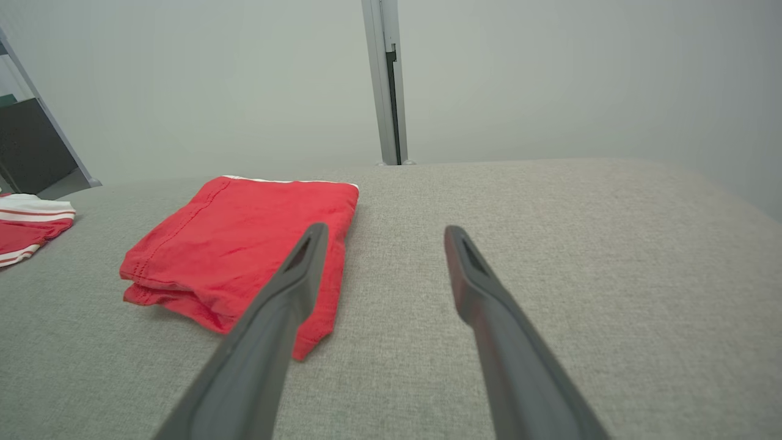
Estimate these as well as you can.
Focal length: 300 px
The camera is 0.174m above the table.
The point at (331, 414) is 0.000m above the table.
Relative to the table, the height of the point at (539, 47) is 0.096m.
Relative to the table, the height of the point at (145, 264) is 0.048m.
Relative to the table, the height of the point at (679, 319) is 0.000m.
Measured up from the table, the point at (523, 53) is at 0.087m.
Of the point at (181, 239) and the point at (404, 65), the point at (404, 65) is higher.
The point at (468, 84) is 0.038m above the table.
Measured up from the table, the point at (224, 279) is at 0.046m.
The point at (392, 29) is 0.150m above the table.
